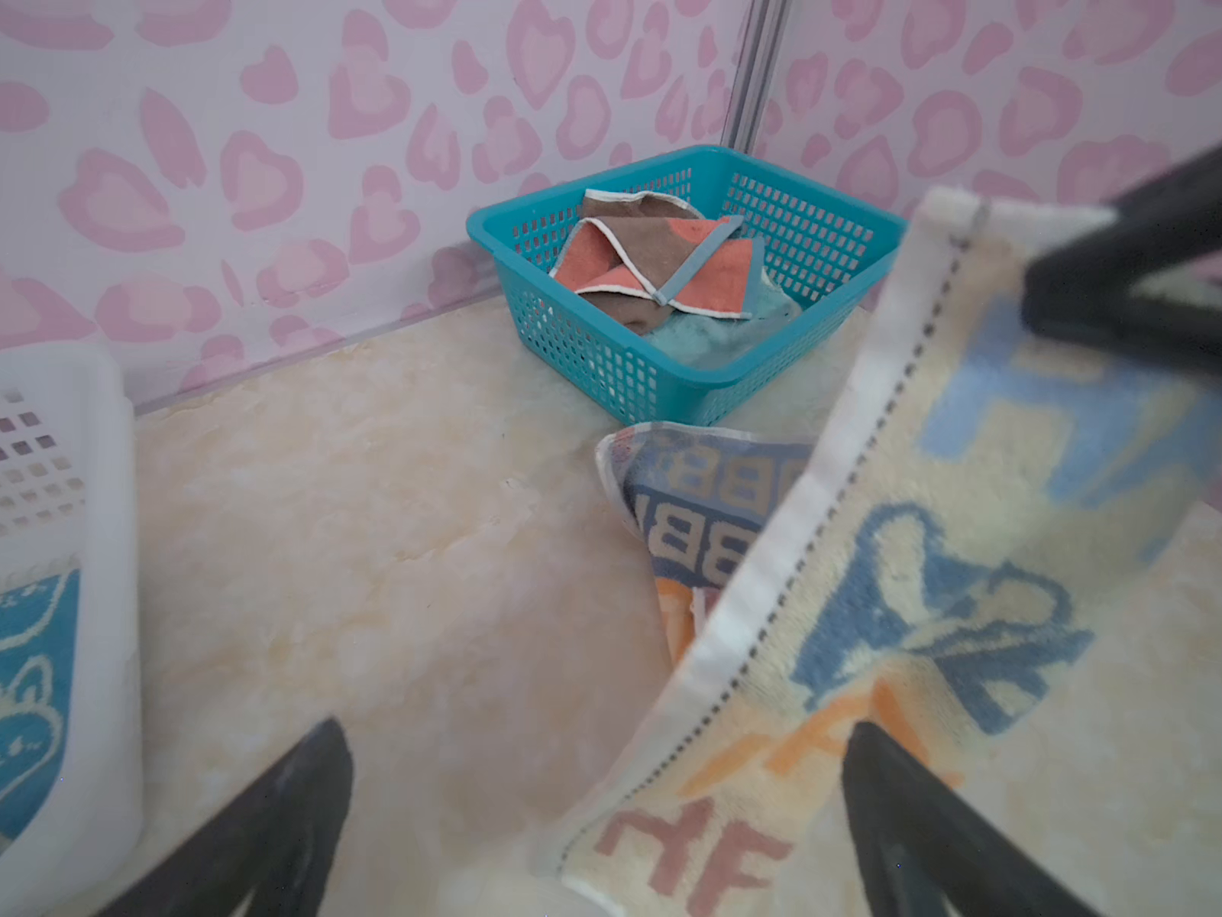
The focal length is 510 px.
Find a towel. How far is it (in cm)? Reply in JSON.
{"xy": [994, 491], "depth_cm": 11.3}
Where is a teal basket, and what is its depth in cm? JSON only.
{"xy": [832, 240], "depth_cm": 52.6}
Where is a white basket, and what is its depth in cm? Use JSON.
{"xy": [7, 482], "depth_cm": 28.7}
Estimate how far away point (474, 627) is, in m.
0.305
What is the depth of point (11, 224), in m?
0.321
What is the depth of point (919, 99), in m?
0.524
